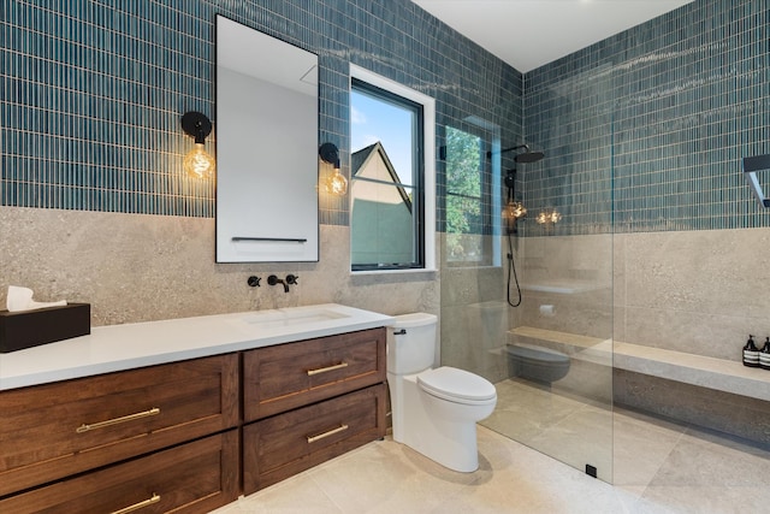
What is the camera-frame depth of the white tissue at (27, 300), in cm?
127.9
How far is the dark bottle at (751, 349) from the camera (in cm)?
226.8
